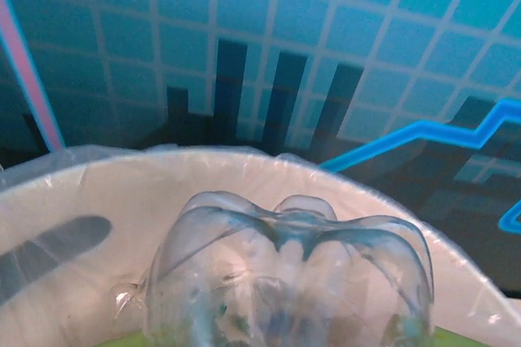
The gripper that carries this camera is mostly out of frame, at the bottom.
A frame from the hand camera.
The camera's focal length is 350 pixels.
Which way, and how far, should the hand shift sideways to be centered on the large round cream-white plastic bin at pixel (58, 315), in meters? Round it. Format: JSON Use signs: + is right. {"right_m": -0.12}
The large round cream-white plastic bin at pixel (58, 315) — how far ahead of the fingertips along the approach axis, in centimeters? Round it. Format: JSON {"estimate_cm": 6}
